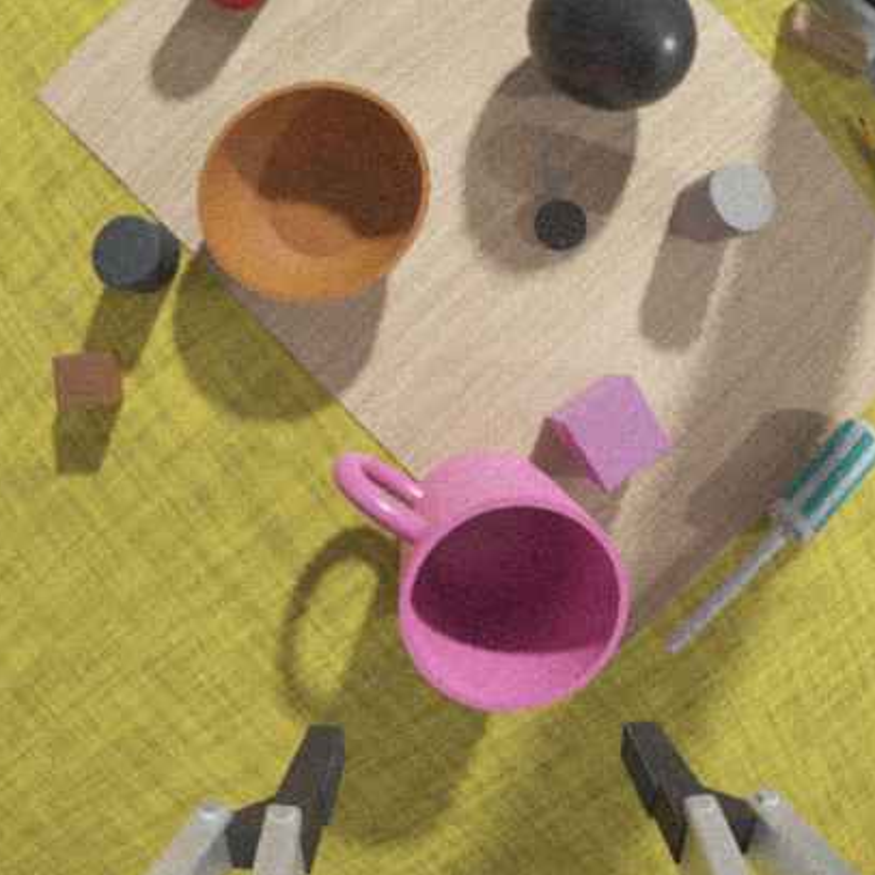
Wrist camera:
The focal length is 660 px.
What lateral correction lines the TCP up with the key, in inches?
1.6 inches right

Compared with the jaws, is the block @ (610, 429) on the left or the right?
Right

To get my fingers lined up with the mug, which way and how far do I move sideways, in inches?
0.5 inches right

Moving forward 2 inches along where it's aimed, does the hand stay short of the cylinder @ (725, 203)?
Yes

Along the line the hand is pointing, how far ahead of the fingertips does the bowl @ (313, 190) lie, in inches?
5.4 inches

Tell the distance of the fingers tips to the cylinder @ (134, 255). (in inches)
9.0 inches

Tell me the end-effector-frame translation to the cube @ (87, 380). (in inches)
6.5 inches left / 3.7 inches up / 4.6 inches forward

